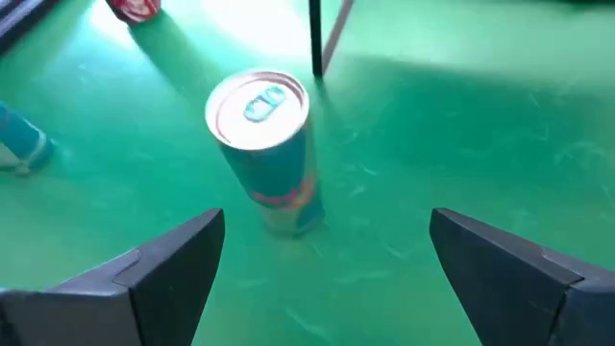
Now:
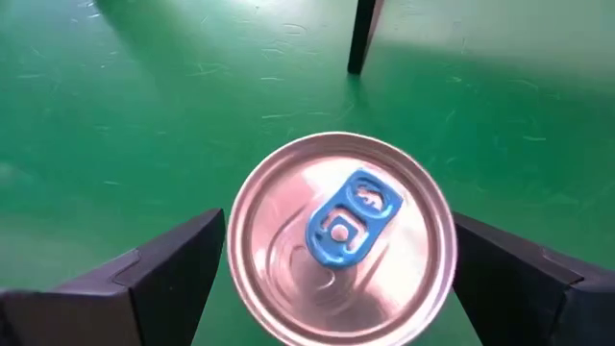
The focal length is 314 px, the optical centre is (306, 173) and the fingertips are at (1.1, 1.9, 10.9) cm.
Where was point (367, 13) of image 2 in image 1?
[317, 24]
